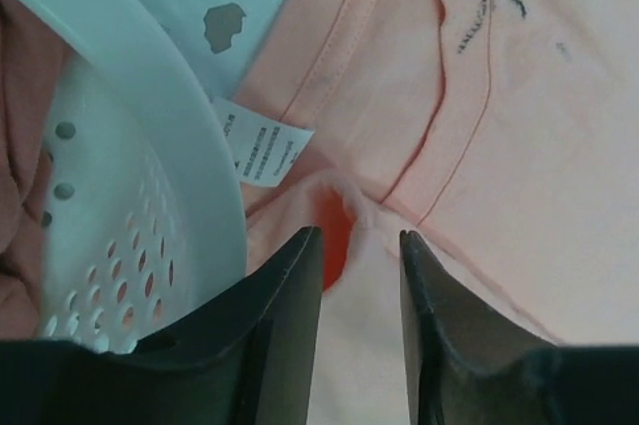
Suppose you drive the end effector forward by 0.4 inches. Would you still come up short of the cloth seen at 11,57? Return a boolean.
true
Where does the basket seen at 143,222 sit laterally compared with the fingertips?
left 2.5 inches
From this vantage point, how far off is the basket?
roughly 5.9 inches
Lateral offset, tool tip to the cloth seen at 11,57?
left 3.4 inches
